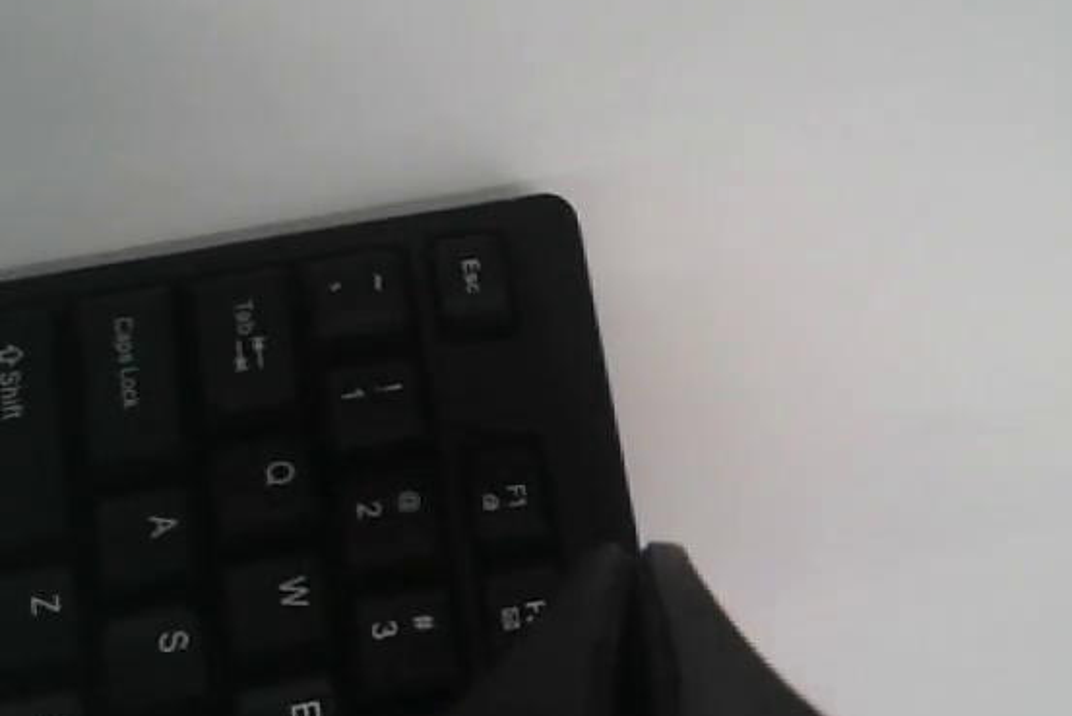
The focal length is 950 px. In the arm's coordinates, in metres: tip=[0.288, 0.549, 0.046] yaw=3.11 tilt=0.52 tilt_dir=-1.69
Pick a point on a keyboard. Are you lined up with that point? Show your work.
Keyboard: at (307, 464)
Spot straight below the gripper: (605, 629)
Error right in the image ≈ -0.050 m
Error up in the image ≈ 0.026 m
Image right, in the arm's axes = (cos(yaw), sin(yaw)) = (cos(3.11), sin(3.11)) = (-1.000, 0.032)
Image up, in the arm's axes = (-sin(yaw), cos(yaw)) = (-0.032, -1.000)
Move = error right × image right + error up × image up = -0.050 × (-1.000, 0.032) + 0.026 × (-0.032, -1.000) = (0.049, -0.028) m
Target = tip + move = (0.288, 0.549) + (0.049, -0.028) = (0.337, 0.521) m
Distance to move = √(0.049² + (-0.028)²) = 0.056 m
Lined up (within 0.02 m)? 0.056 ≥ 0.02, so no
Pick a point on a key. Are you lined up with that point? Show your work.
Key: at (31, 474)
Spot straight below the gripper: (605, 629)
Error right in the image ≈ -0.093 m
Error up in the image ≈ 0.024 m
Image right, in the arm's axes = (cos(yaw), sin(yaw)) = (cos(3.11), sin(3.11)) = (-1.000, 0.032)
Image up, in the arm's axes = (-sin(yaw), cos(yaw)) = (-0.032, -1.000)
Move = error right × image right + error up × image up = -0.093 × (-1.000, 0.032) + 0.024 × (-0.032, -1.000) = (0.092, -0.027) m
Target = tip + move = (0.288, 0.549) + (0.092, -0.027) = (0.380, 0.522) m
Distance to move = √(0.092² + (-0.027)²) = 0.096 m
Lined up (within 0.02 m)? 0.096 ≥ 0.02, so no
